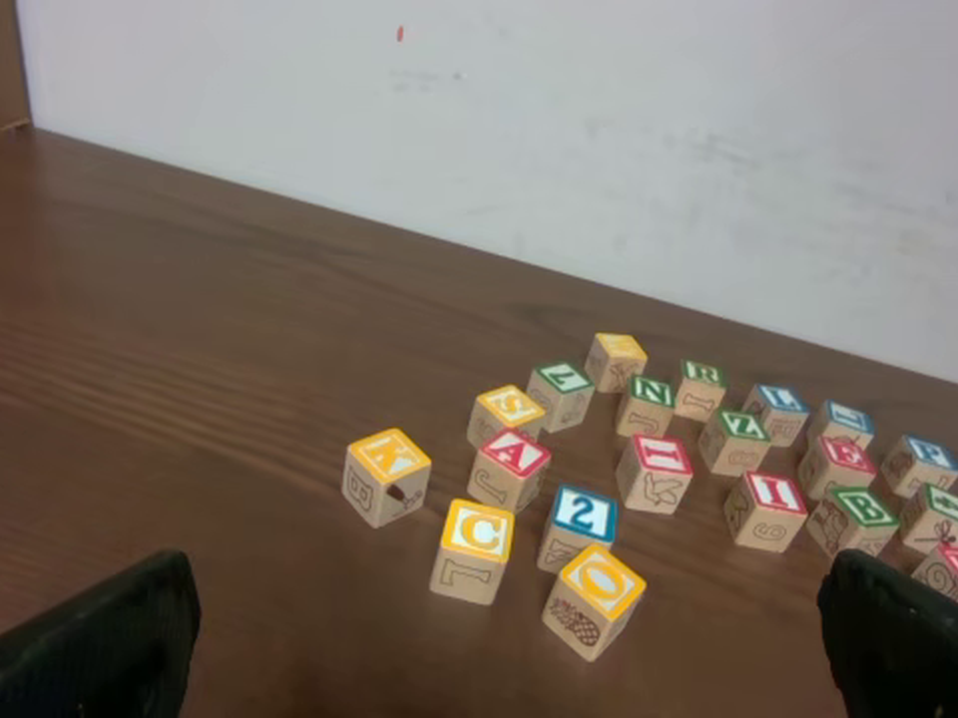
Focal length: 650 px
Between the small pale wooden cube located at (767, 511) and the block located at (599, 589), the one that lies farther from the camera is the small pale wooden cube.
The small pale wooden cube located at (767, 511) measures four centimetres across.
